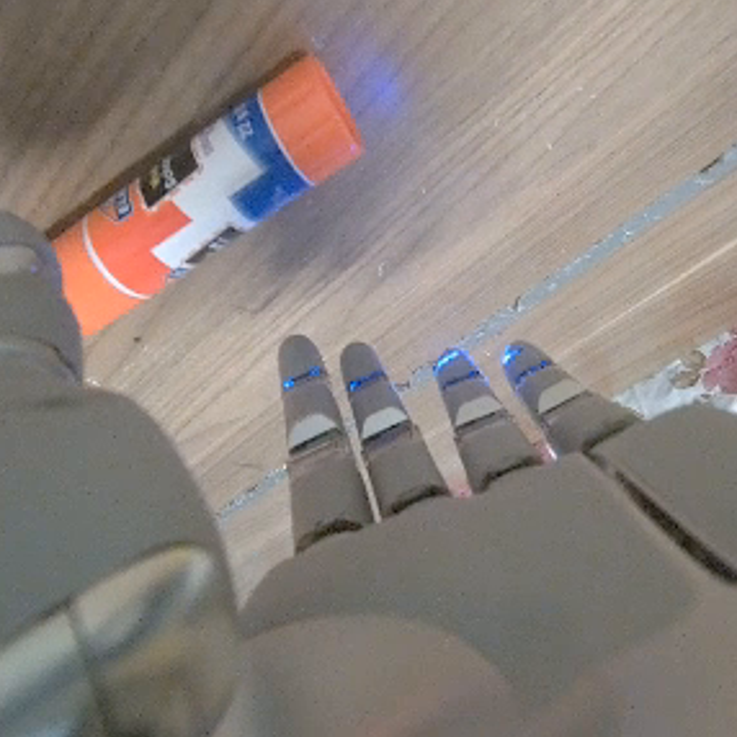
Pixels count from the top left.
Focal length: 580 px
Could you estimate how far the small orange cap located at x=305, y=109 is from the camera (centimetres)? 14.9
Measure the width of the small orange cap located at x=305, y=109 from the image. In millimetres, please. 20
